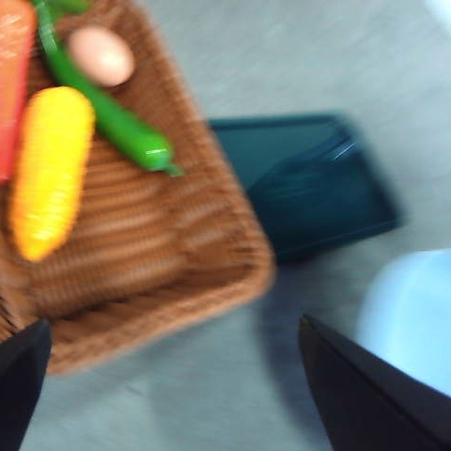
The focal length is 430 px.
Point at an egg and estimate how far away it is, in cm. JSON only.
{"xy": [101, 54], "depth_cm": 36.7}
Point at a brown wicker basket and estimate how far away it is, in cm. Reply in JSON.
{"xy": [149, 310], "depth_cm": 27.5}
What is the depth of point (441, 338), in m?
0.378
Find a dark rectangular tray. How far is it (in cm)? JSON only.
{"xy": [319, 188], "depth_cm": 47.7}
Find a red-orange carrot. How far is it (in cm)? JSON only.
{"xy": [5, 85], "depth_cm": 31.1}
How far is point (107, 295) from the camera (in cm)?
31.5
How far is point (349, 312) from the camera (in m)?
0.411
